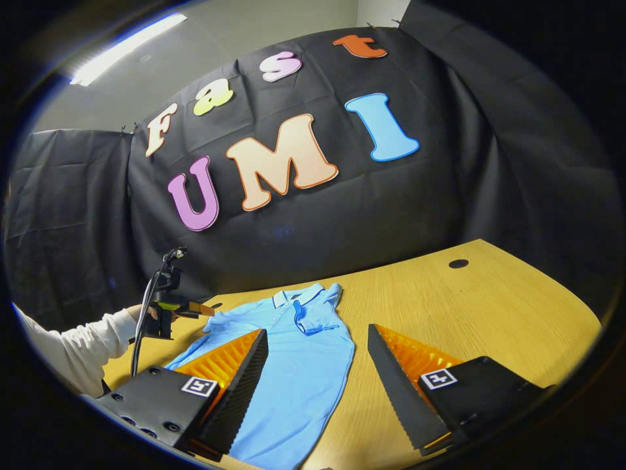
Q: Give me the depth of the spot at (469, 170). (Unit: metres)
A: The spot at (469, 170) sits about 0.538 m away.
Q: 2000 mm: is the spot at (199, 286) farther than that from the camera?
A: no
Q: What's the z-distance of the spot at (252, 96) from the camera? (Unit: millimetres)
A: 653 mm or so.
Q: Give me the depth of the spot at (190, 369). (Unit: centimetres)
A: About 7.3 cm from the camera.
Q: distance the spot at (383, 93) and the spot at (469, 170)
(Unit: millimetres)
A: Around 430 mm.
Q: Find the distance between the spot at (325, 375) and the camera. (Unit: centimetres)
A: Somewhere near 24.5 cm.
